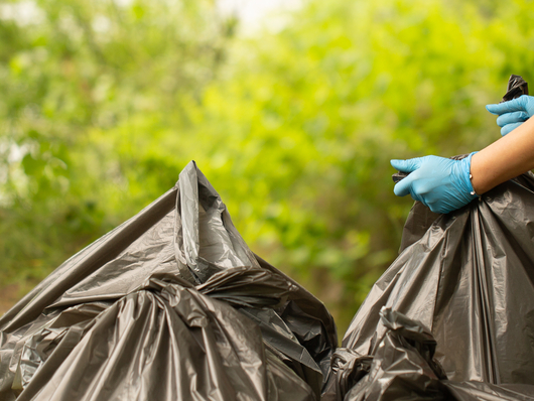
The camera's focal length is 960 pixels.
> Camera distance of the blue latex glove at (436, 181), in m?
1.630 metres.
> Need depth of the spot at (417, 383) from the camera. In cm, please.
140.9 centimetres.
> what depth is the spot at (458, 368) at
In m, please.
1.585 metres.
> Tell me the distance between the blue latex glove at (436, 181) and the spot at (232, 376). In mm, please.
489 millimetres.
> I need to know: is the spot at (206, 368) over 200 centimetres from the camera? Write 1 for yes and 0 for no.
0
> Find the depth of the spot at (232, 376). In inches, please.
57.0 inches.
